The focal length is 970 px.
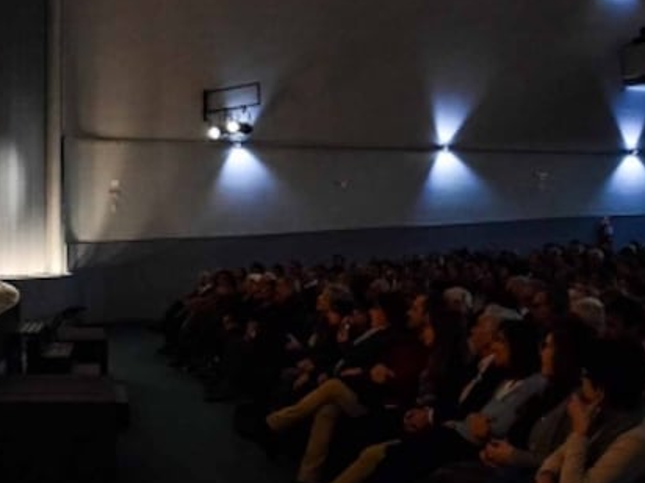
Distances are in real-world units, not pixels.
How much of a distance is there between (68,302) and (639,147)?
9.63 m

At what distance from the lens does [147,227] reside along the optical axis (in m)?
10.9

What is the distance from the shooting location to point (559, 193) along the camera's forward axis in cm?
1453

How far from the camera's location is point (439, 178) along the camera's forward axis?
43.5 ft

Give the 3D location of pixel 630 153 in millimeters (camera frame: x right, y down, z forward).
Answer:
(4710, -1351, 15338)

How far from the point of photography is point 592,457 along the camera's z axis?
2.73m

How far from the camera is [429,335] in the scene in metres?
4.38

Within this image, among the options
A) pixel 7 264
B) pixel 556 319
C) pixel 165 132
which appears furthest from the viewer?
pixel 165 132

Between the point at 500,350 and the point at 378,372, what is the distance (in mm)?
848

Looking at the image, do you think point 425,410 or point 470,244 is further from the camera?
point 470,244

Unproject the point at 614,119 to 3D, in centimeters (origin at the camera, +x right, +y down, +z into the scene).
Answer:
(440, -185, 1507)

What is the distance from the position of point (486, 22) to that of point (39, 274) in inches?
286

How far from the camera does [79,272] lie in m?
10.3

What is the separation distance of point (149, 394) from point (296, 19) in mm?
6428

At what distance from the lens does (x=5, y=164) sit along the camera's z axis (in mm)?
8914

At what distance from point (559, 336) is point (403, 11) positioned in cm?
1010

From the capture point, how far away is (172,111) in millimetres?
10962

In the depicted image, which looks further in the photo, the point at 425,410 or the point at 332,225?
the point at 332,225

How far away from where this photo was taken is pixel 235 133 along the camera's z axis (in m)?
11.3

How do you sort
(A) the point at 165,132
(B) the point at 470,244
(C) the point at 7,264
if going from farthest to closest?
(B) the point at 470,244 > (A) the point at 165,132 > (C) the point at 7,264

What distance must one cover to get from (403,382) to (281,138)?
7.78 metres

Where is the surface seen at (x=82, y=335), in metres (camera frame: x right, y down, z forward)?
(-1.76, 0.69, 6.97)

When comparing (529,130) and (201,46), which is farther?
(529,130)
